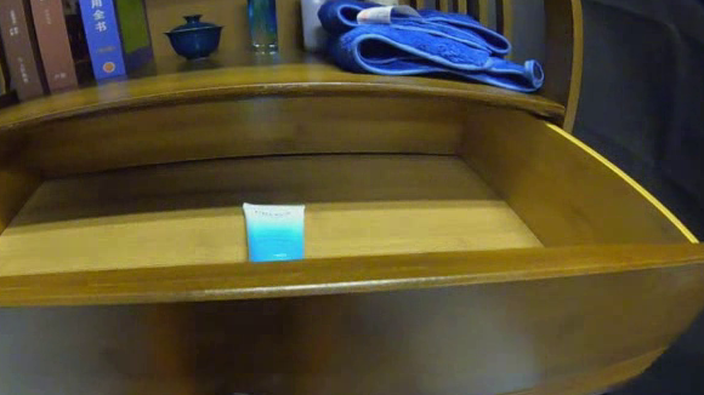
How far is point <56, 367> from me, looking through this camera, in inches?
About 3.5 in.
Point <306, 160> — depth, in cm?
39.4 cm.
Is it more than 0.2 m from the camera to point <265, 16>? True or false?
True
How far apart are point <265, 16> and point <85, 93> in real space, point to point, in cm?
~26.2 cm
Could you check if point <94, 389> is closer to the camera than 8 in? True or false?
True
